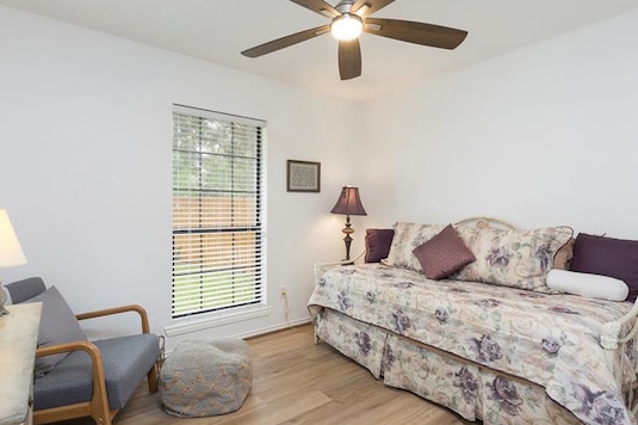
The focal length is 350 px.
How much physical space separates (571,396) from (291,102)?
325 centimetres

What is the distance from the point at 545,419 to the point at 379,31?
2207 mm

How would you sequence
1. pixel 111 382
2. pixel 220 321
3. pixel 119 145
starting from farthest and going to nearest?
pixel 220 321
pixel 119 145
pixel 111 382

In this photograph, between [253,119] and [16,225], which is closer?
[16,225]

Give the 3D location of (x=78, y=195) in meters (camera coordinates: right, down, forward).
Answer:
(-1.77, -0.13, 2.47)

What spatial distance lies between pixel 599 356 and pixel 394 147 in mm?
2738

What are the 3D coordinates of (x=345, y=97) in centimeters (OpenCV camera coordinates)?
(30, -136, 411)

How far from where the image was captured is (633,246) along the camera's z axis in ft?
7.25

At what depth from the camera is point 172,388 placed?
6.82 ft

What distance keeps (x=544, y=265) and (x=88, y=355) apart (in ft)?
9.53

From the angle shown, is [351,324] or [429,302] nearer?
[429,302]

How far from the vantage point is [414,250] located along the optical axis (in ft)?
10.4

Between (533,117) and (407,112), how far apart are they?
1256mm

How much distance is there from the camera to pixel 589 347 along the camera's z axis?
5.36 feet

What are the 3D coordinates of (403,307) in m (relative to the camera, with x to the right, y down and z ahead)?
(0.59, 0.66, 2.43)

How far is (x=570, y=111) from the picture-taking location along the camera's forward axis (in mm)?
2657

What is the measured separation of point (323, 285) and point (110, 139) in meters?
2.11

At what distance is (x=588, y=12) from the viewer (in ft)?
7.80

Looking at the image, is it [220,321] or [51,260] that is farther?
[220,321]

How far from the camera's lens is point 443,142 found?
3473mm

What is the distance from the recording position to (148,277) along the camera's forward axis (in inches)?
110

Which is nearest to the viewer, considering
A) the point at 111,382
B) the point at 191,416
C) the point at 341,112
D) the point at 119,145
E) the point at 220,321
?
the point at 111,382

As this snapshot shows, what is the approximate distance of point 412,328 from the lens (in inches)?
92.8
